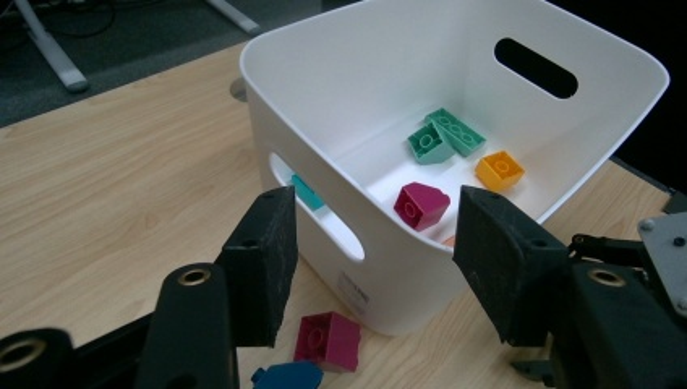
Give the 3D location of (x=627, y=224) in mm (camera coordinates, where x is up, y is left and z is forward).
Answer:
(-29, -284, 349)

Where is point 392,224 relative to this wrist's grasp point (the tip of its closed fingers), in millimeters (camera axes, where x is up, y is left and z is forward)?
(-4, -10, 28)

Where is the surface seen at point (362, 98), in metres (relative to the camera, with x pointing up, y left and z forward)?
(0.088, -0.017, 0.319)

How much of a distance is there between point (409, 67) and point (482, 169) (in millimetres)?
121

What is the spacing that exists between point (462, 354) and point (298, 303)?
126mm

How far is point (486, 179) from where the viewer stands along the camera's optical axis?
1.117 feet

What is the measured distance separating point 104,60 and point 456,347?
1.681m

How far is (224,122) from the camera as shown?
0.369m

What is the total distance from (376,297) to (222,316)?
0.152 meters

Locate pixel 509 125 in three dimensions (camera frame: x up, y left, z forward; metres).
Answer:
(0.071, -0.168, 0.356)

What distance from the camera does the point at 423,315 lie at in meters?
0.204

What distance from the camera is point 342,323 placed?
236mm

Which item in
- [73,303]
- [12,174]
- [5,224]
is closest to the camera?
[73,303]

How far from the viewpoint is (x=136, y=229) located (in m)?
0.285

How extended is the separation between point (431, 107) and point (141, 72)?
139.6 centimetres

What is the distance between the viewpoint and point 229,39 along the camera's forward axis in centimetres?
159.4

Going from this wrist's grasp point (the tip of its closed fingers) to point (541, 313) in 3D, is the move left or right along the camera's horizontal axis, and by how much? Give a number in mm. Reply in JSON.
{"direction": "right", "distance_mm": 32}

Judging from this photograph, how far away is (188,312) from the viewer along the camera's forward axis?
5.9cm

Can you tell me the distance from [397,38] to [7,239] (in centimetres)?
34.8

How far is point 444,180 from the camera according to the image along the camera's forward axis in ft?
1.147

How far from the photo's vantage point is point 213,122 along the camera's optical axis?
0.367 metres

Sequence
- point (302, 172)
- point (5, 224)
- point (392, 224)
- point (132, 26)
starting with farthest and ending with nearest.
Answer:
point (132, 26), point (5, 224), point (302, 172), point (392, 224)

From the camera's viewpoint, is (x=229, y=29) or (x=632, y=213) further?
(x=229, y=29)

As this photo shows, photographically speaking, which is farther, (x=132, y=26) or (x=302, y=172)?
(x=132, y=26)

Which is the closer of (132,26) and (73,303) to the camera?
(73,303)

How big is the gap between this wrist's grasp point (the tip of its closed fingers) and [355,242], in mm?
186

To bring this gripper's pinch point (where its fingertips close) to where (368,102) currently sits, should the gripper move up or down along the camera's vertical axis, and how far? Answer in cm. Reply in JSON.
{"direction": "up", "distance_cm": 9.4}
